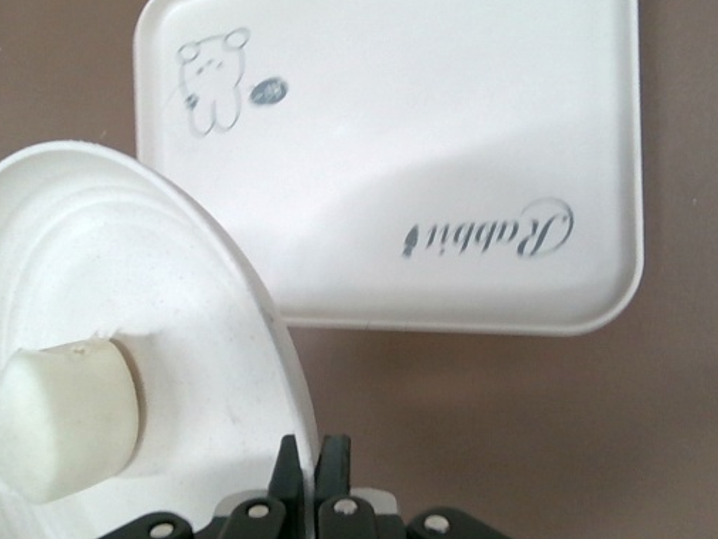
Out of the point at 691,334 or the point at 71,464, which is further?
the point at 691,334

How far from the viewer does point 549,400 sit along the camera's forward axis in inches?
10.64

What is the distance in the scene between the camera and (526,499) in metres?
0.277

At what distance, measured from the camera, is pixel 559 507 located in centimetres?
27.0

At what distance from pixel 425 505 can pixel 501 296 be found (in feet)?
0.404

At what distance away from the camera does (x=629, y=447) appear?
0.255 meters

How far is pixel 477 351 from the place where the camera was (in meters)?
0.286

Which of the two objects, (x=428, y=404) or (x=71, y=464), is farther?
(x=428, y=404)

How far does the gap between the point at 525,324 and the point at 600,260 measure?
0.046 meters

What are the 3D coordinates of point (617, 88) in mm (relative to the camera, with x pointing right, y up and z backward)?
(118, 82, -249)

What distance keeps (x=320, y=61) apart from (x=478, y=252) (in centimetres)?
14.6

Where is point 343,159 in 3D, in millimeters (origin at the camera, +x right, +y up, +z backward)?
(-9, 63, -316)

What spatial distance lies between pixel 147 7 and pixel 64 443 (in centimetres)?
31.4

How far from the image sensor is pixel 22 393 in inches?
7.26

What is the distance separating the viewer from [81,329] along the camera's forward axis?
0.209 m

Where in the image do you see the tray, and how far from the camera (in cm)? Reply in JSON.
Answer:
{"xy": [462, 107], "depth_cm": 28.2}

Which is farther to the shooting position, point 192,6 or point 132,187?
point 192,6

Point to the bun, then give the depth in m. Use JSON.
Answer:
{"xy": [63, 418], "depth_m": 0.185}

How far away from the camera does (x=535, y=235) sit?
0.878ft
